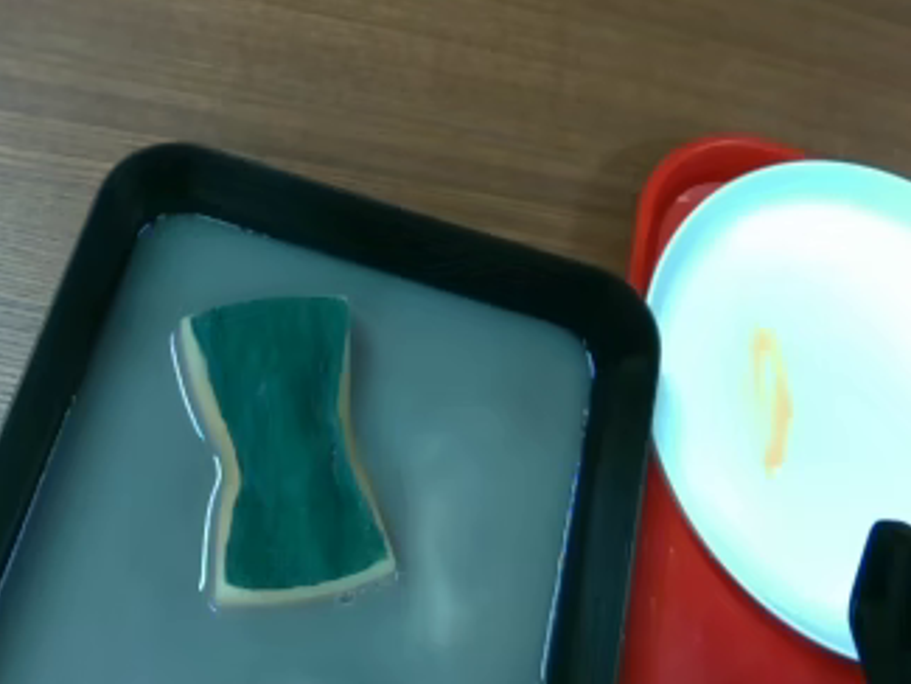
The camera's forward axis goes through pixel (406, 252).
Suppose the fingertips of the gripper sit at the origin. Along the camera axes, x right, y up, z forward, where is the green sponge, in cm?
(-2.9, -5.2, 17.0)
